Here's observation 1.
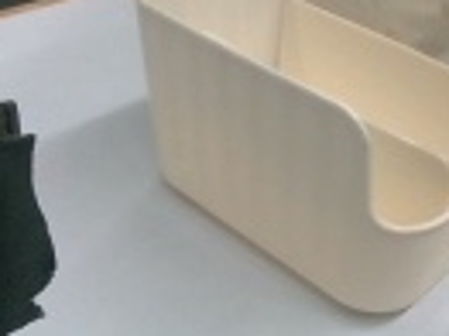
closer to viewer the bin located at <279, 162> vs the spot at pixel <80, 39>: The bin located at <279, 162>
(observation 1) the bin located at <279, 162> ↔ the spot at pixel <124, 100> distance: 0.148 m
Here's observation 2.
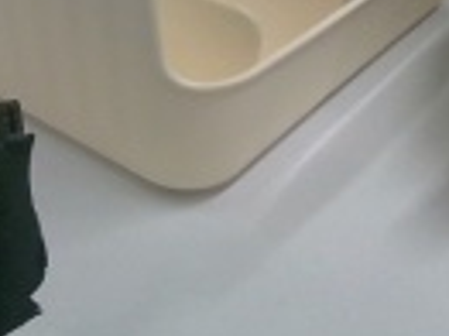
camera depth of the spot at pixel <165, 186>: 0.248 m
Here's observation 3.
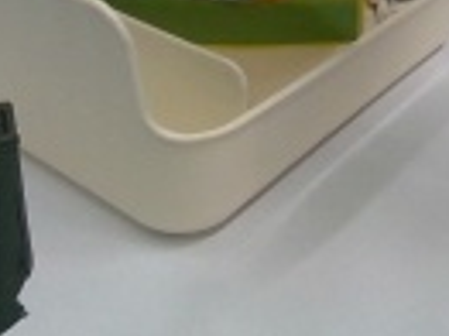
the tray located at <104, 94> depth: 0.224 m
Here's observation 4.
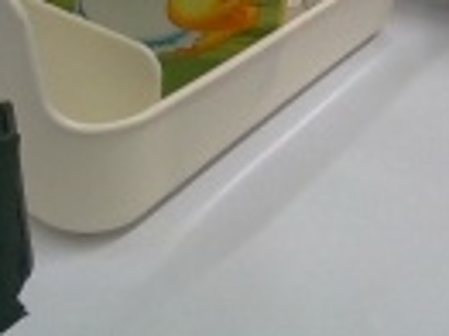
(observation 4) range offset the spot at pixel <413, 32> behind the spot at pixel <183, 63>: 0.112 m
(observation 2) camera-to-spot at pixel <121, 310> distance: 0.218 m
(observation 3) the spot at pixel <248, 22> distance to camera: 0.262 m
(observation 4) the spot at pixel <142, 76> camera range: 0.222 m
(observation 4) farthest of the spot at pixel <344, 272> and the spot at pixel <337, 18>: The spot at pixel <337, 18>
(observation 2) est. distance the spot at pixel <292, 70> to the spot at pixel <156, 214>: 0.065 m
